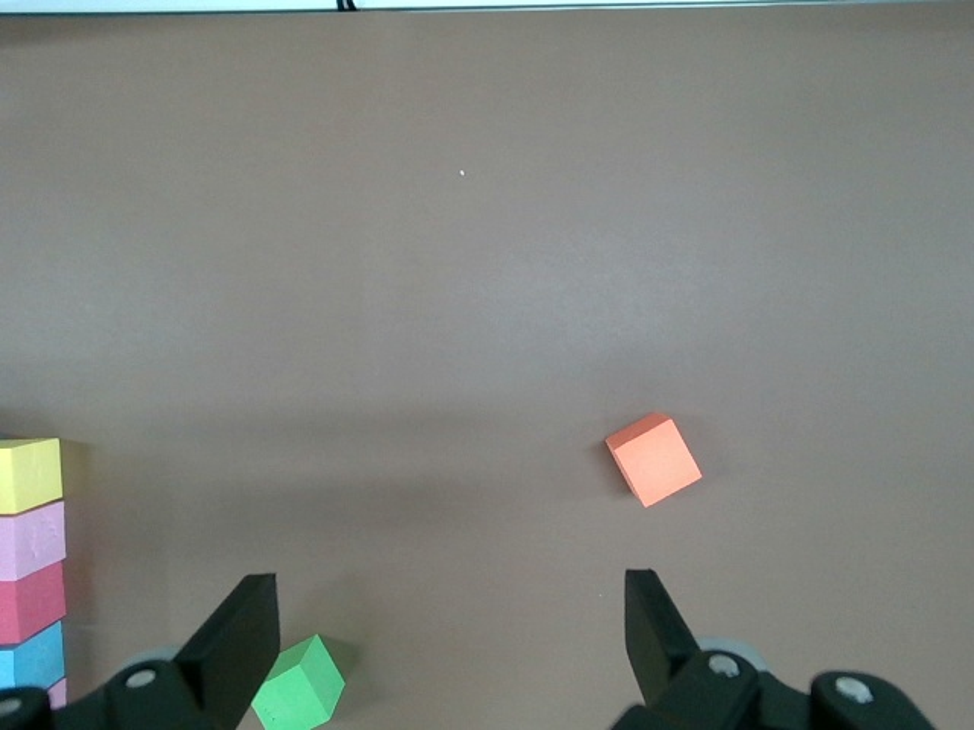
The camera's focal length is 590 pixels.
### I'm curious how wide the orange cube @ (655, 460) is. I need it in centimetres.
About 6.4 centimetres across.

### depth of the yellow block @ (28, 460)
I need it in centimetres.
That's 56.1 centimetres.

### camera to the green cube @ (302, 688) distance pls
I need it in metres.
I'd estimate 0.551 metres.

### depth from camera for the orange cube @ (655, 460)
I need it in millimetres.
Its depth is about 539 millimetres.

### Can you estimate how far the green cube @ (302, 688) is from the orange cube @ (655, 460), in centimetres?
My estimate is 39.4 centimetres.

